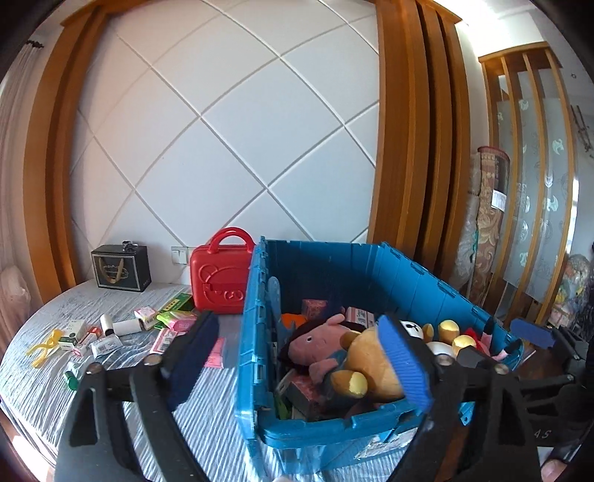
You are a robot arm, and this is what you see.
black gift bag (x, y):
(120, 268)
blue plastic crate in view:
Yes.
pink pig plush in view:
Yes.
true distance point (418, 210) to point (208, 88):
100.4 centimetres.
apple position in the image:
No apple in this image.
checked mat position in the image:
No checked mat in this image.
